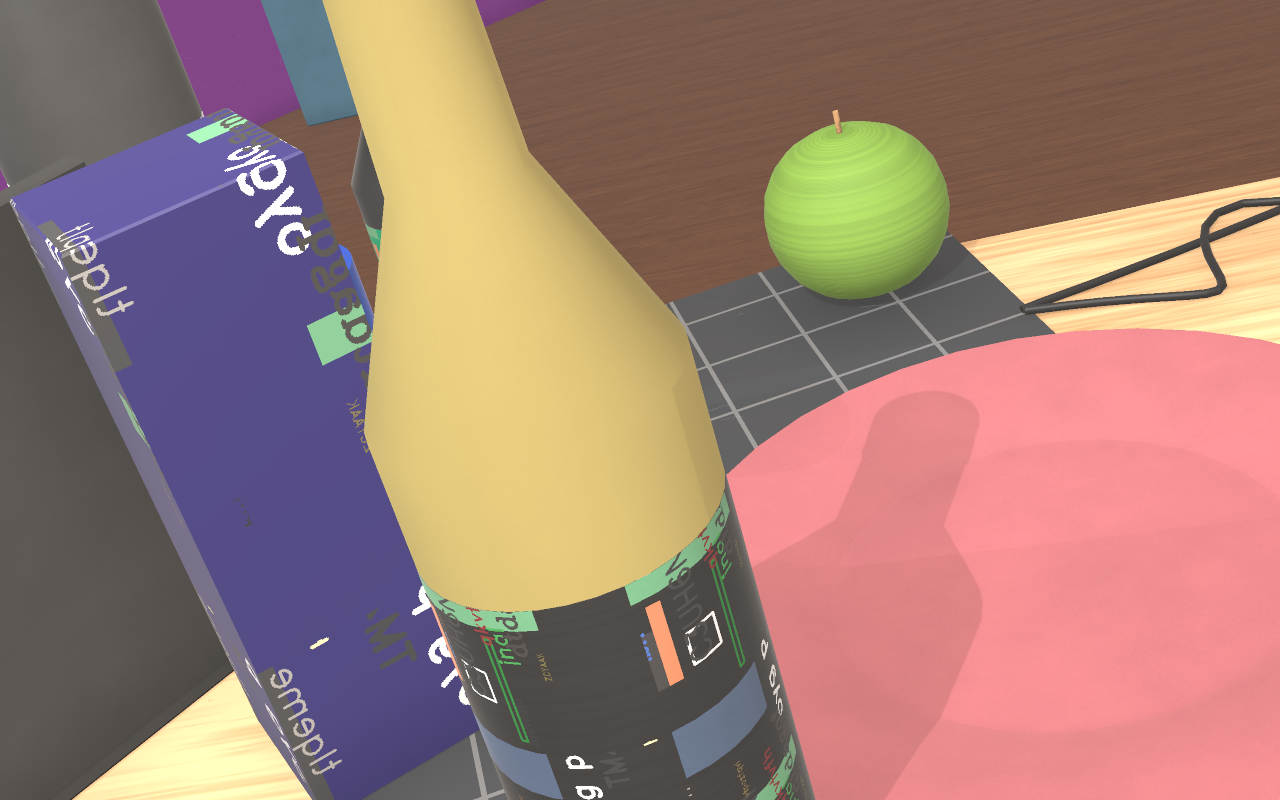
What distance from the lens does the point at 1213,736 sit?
1.560 ft

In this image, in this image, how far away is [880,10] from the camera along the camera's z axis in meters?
3.591

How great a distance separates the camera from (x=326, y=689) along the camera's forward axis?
1.772ft

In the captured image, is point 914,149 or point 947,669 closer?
point 947,669

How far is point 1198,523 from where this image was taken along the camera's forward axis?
56.7 centimetres

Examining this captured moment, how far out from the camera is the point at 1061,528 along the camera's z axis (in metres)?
0.584

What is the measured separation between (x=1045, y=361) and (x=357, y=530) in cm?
28.4

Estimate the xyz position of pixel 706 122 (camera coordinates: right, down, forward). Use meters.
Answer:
(0.129, -0.539, 3.289)

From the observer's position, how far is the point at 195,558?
0.525 m

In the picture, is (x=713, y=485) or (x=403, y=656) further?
(x=403, y=656)

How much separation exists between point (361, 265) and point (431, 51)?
2.829 metres

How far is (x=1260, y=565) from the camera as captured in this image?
0.541 metres

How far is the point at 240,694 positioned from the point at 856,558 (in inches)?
9.22

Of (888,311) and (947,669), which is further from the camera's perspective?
(888,311)

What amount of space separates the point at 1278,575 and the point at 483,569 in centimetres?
29.1

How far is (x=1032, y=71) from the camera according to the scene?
3.091 meters

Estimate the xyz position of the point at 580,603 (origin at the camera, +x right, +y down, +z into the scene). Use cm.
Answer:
(-1.3, 4.4, 36.6)
